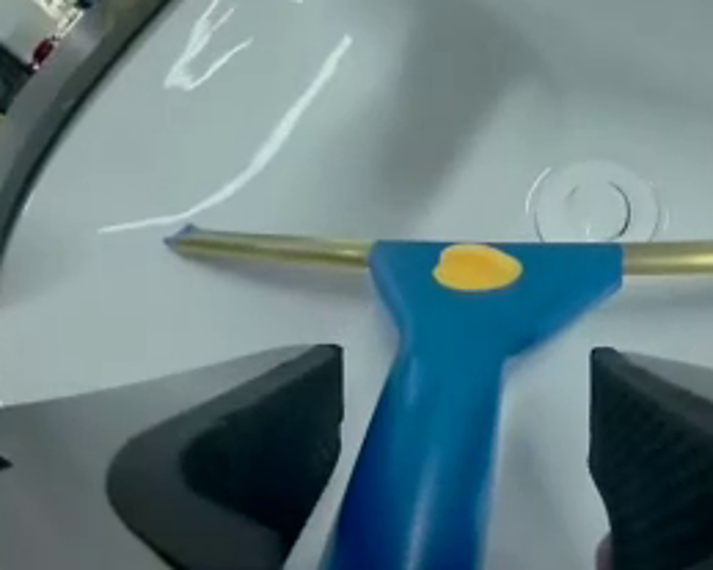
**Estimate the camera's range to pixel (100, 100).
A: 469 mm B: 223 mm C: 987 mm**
B

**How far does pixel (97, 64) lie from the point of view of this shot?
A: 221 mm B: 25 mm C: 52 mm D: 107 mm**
A

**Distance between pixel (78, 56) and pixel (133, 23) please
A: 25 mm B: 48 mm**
B

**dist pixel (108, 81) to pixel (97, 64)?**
14 mm.

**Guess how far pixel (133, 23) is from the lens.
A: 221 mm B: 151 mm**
A

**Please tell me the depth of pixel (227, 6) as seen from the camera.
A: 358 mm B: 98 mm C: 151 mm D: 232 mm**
D

